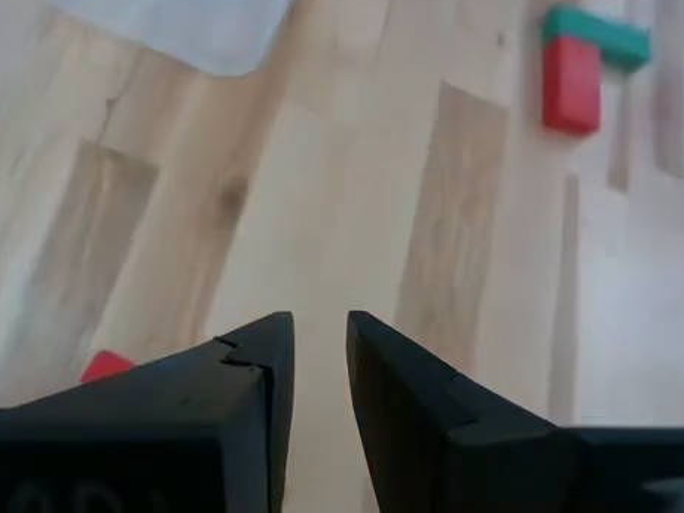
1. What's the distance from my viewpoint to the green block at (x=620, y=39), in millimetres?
320
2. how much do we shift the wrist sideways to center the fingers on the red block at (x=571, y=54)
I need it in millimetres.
176 to the right
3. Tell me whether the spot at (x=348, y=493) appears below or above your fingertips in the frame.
below
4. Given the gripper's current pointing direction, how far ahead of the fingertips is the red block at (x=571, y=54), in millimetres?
231
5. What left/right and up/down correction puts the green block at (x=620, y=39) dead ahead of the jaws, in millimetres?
220 to the right, then 79 up
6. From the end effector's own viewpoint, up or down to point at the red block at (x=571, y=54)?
up
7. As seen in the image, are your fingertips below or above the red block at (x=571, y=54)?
below
